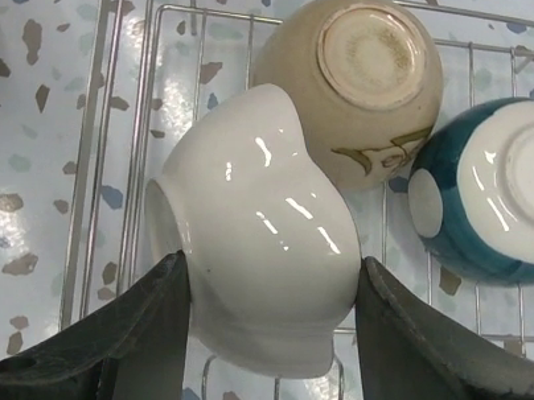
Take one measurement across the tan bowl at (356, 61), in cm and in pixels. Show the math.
Real span: about 10.0 cm
Opposite edges: (300, 8), (415, 152)
Apparent span = sqrt((415 - 300)^2 + (152 - 8)^2) = 184 px
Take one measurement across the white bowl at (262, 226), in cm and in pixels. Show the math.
Real span: about 8.6 cm
Opposite edges: (196, 126), (323, 372)
Apparent span = sqrt((323 - 196)^2 + (372 - 126)^2) = 277 px
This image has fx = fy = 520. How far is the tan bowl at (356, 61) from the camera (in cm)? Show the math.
Distance = focal length * real span / apparent span = 520 * 10.0 / 184 = 28.3 cm
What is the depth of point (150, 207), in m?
0.169
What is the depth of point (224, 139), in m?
0.150
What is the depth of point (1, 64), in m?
0.329
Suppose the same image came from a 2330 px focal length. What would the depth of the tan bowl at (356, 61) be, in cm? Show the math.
Distance = focal length * real span / apparent span = 2330 * 10.0 / 184 = 126.6 cm
